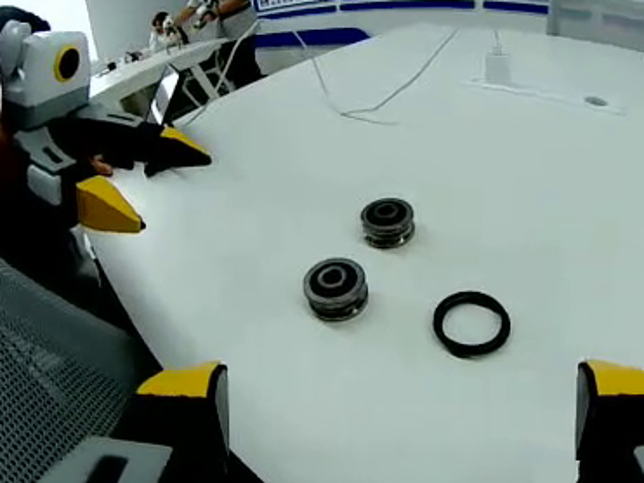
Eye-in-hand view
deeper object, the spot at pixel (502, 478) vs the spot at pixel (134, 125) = the spot at pixel (134, 125)
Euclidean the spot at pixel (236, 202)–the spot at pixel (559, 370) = 0.323 meters
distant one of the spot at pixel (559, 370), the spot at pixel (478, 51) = the spot at pixel (478, 51)
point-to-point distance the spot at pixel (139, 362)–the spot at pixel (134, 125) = 0.175 meters
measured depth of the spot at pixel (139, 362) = 0.248 meters
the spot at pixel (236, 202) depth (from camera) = 0.377 meters
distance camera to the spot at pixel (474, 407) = 0.166 meters
